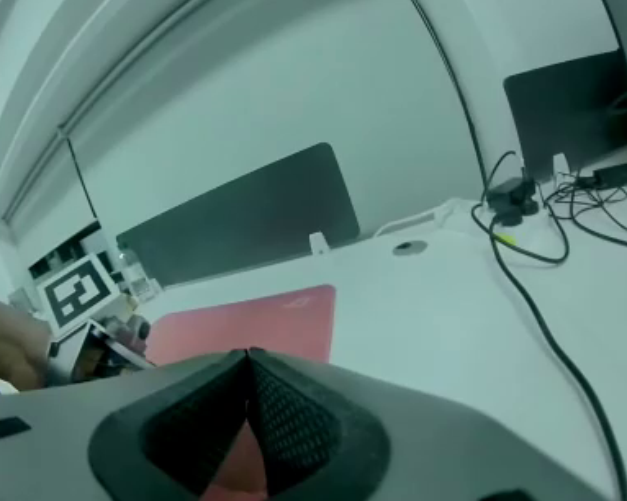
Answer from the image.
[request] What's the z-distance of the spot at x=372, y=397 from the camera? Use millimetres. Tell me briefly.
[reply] Roughly 78 millimeters.
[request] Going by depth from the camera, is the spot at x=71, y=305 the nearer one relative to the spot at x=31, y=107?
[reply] Yes.
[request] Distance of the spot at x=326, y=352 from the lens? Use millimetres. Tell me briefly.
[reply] 302 millimeters or so.
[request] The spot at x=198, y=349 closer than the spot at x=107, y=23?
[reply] Yes.
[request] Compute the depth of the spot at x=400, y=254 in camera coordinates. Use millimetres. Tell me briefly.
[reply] 487 millimeters or so.
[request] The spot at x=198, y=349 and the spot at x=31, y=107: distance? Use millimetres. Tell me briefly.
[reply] Roughly 1626 millimeters.
